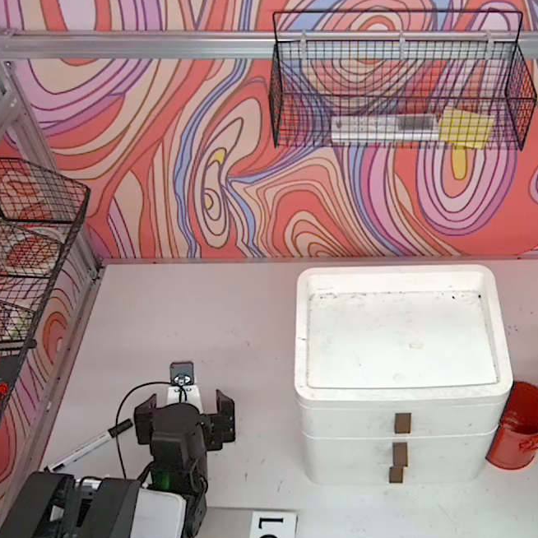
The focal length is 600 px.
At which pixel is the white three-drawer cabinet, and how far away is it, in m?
(402, 373), 0.769 m
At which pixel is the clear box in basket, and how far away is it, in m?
(390, 127), 0.828 m
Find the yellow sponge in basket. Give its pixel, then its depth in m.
(463, 127), 0.926 m
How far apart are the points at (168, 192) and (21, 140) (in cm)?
25.2
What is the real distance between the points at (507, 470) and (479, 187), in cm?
52.6
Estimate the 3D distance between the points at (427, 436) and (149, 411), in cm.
39.1
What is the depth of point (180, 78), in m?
0.976
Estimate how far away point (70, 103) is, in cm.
99.8
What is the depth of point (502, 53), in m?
0.903
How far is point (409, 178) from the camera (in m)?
1.124
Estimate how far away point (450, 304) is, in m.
0.847
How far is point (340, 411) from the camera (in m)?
0.759
